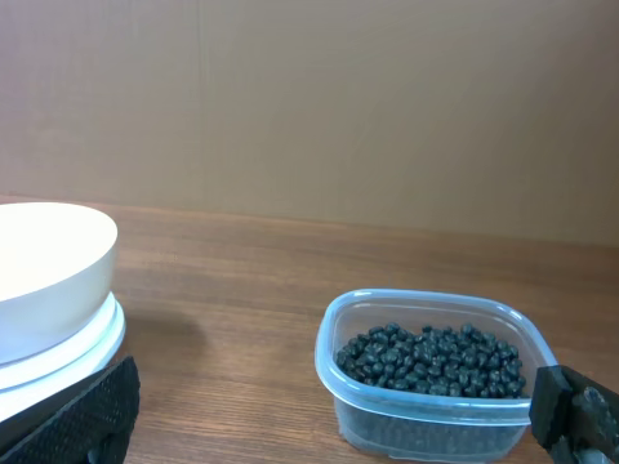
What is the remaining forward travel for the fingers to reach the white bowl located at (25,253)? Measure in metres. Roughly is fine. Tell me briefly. Estimated 0.26 metres.
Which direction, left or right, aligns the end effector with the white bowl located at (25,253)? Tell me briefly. For the white bowl located at (25,253), it's left.
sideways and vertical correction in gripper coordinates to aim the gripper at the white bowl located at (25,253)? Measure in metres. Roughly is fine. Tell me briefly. Move 0.29 metres to the left and 0.10 metres down.
